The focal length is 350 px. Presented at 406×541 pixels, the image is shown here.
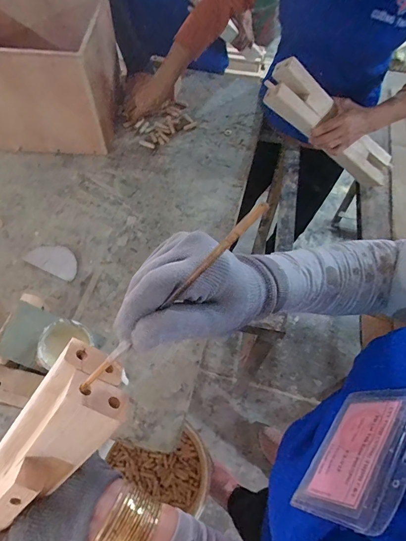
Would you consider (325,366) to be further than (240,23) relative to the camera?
Yes

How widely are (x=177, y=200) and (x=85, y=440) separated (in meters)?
0.602

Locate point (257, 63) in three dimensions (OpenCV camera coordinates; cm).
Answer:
(29.4, -111.5, 186.1)

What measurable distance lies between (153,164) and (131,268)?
291mm

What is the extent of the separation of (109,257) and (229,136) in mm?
462

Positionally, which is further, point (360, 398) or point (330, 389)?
point (330, 389)

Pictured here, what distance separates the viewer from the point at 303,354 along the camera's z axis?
1422 millimetres

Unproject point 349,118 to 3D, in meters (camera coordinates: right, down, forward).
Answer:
(0.314, -0.325, 0.739)

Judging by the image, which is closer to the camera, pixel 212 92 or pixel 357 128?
pixel 357 128

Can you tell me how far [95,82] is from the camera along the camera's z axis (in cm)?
74.1

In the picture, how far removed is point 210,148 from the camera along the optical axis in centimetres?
87.8

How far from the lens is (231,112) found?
37.49 inches

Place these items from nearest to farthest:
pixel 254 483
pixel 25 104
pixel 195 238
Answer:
pixel 195 238, pixel 25 104, pixel 254 483

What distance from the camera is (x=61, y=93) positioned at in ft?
2.321

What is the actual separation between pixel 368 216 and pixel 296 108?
36.1cm

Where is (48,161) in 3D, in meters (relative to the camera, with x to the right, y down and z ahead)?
(-0.377, -0.265, 0.842)

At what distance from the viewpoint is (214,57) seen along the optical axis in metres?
1.001

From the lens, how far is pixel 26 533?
0.267 metres

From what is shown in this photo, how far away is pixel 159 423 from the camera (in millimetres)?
557

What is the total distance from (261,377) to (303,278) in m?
1.170

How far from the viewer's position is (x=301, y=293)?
29.5 centimetres

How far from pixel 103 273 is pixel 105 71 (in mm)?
496

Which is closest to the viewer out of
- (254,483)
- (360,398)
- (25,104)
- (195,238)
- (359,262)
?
(195,238)
